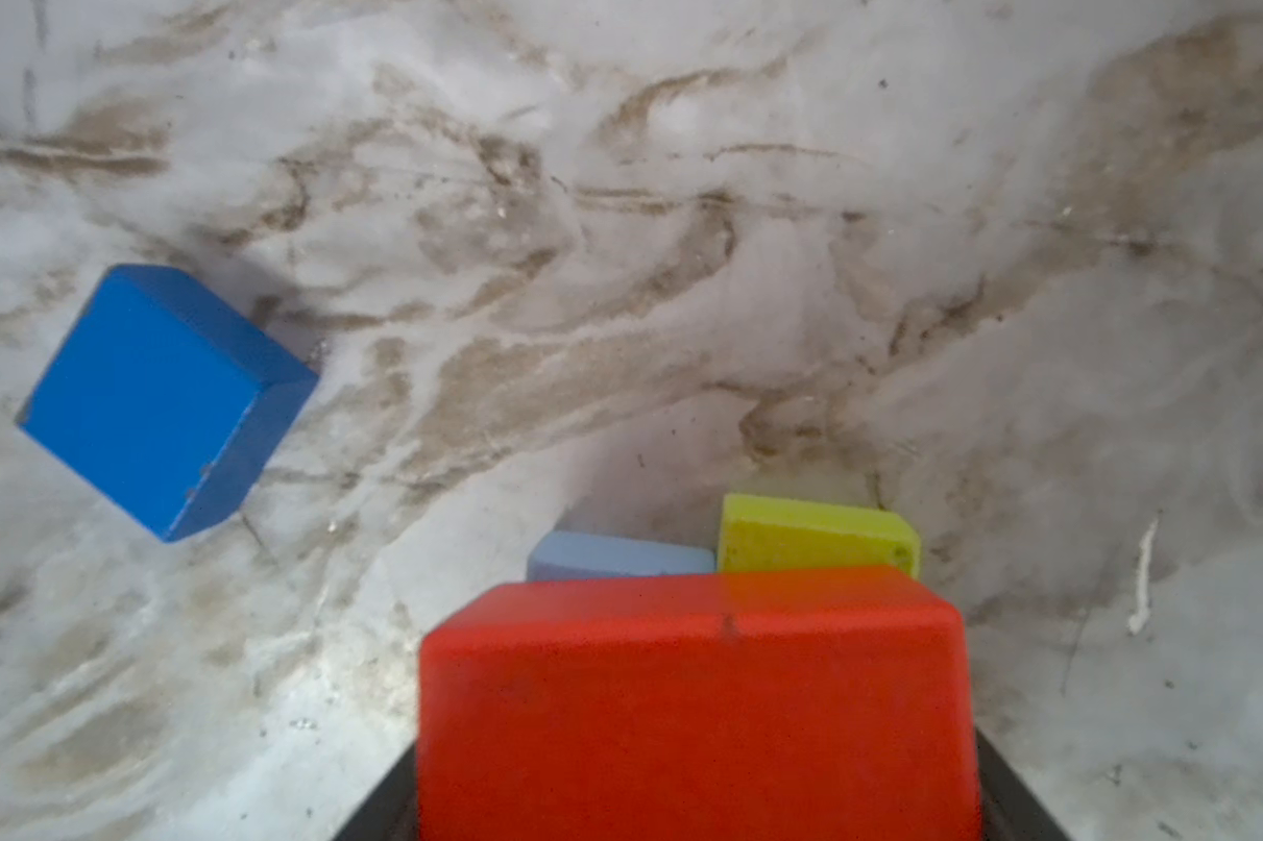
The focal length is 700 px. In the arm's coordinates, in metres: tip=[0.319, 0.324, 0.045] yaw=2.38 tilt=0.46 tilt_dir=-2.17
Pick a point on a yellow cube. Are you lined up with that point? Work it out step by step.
Yellow cube: at (780, 534)
Spot straight below the gripper: (691, 748)
Offset right in the image: about 0.013 m
Offset up in the image: about 0.024 m
Image right, in the arm's axes = (cos(yaw), sin(yaw)) = (cos(2.38), sin(2.38)) = (-0.724, 0.690)
Image up, in the arm's axes = (-sin(yaw), cos(yaw)) = (-0.690, -0.724)
Move = offset right * image right + offset up * image up = 0.013 * (-0.724, 0.690) + 0.024 * (-0.690, -0.724) = (-0.026, -0.008) m
Goal = tip + move = (0.319, 0.324) + (-0.026, -0.008) = (0.293, 0.316) m
Length of the move = sqrt((-0.026)^2 + (-0.008)^2) = 0.027 m
Lined up (within 0.02 m)? 0.027 >= 0.02, so no
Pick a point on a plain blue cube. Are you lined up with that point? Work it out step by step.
Plain blue cube: at (168, 395)
Spot straight below the gripper: (691, 748)
Offset right in the image: about -0.081 m
Offset up in the image: about 0.044 m
Image right, in the arm's axes = (cos(yaw), sin(yaw)) = (cos(2.38), sin(2.38)) = (-0.724, 0.690)
Image up, in the arm's axes = (-sin(yaw), cos(yaw)) = (-0.690, -0.724)
Move = offset right * image right + offset up * image up = -0.081 * (-0.724, 0.690) + 0.044 * (-0.690, -0.724) = (0.028, -0.088) m
Goal = tip + move = (0.319, 0.324) + (0.028, -0.088) = (0.347, 0.236) m
Length of the move = sqrt(0.028^2 + (-0.088)^2) = 0.092 m
Lined up (within 0.02 m)? 0.092 >= 0.02, so no
